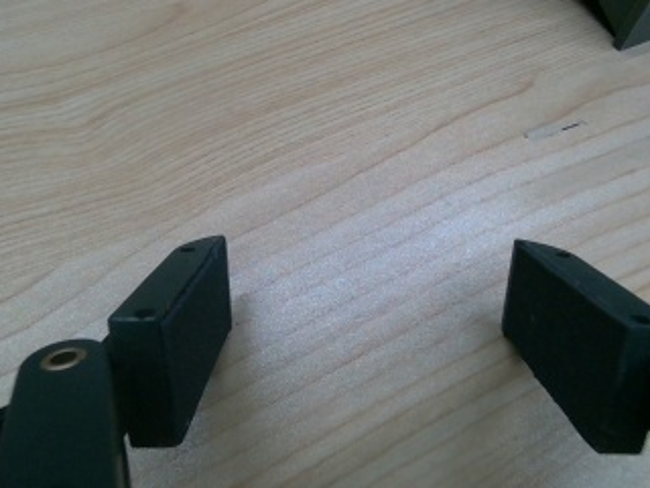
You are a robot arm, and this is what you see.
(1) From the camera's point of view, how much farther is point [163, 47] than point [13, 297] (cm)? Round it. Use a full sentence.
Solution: The extra depth of point [163, 47] over point [13, 297] is 5 cm.
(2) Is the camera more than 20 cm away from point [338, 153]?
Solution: No
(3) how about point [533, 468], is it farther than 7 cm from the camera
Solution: Yes
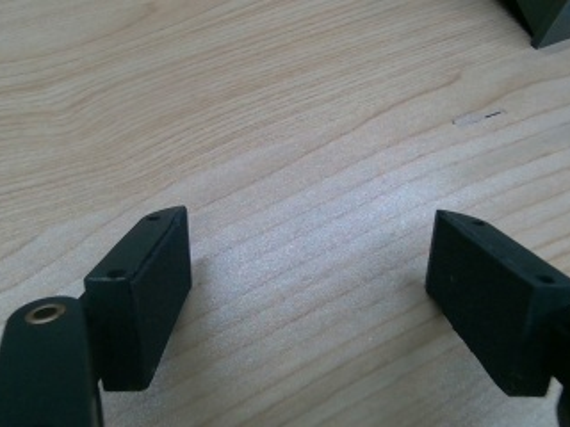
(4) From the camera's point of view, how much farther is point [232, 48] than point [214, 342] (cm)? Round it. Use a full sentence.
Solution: The extra depth of point [232, 48] over point [214, 342] is 6 cm.
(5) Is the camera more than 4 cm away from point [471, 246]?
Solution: Yes
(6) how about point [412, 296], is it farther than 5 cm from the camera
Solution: Yes
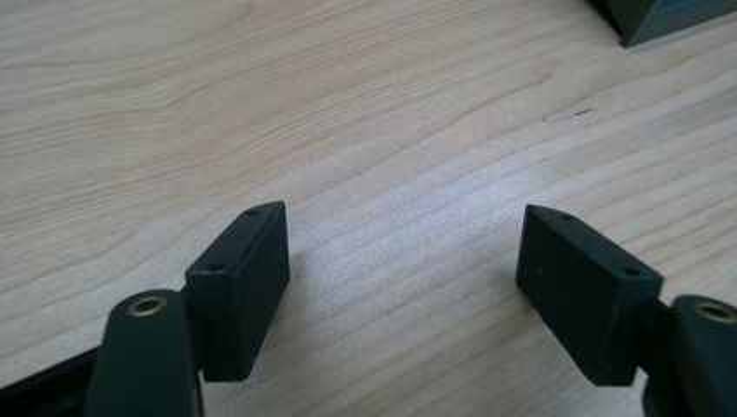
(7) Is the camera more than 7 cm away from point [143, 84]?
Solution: Yes
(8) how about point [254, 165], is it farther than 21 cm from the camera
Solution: No
